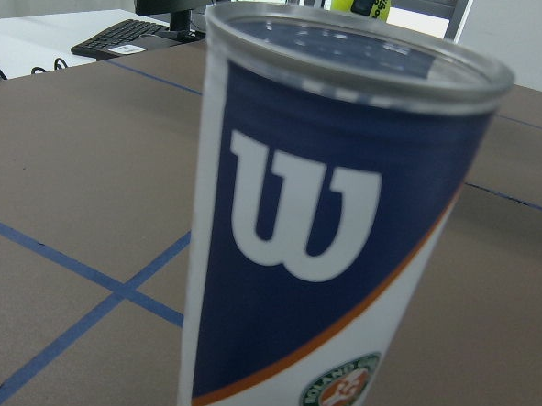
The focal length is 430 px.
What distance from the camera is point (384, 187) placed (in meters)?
0.089

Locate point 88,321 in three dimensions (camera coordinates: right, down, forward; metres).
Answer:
(-0.119, 0.077, 0.277)

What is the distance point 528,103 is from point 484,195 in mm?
617

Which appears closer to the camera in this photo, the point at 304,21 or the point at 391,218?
the point at 391,218

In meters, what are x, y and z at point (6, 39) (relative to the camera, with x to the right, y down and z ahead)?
(-0.671, -0.415, 1.077)

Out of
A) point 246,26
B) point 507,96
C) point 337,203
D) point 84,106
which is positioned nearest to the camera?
point 337,203

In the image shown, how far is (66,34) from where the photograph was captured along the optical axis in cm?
120.1

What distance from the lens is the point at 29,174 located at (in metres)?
0.406

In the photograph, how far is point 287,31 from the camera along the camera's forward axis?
130 mm

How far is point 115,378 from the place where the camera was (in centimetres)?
24.6

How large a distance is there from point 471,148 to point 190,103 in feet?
1.901

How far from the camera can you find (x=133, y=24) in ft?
4.426

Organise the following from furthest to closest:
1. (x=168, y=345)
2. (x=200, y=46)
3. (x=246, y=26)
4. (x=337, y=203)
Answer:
1. (x=200, y=46)
2. (x=168, y=345)
3. (x=246, y=26)
4. (x=337, y=203)

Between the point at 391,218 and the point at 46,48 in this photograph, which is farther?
the point at 46,48

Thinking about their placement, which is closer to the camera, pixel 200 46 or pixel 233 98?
pixel 233 98

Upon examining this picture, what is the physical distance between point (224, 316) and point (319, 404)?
0.040 m

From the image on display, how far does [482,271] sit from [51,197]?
0.401 m

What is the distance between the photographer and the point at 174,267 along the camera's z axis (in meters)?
0.333

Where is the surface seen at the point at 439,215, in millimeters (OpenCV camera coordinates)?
(41, 3, 102)

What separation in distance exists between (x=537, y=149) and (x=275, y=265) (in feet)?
2.525

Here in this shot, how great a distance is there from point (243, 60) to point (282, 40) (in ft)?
0.153

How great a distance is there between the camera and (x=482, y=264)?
1.335ft

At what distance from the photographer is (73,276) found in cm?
30.7
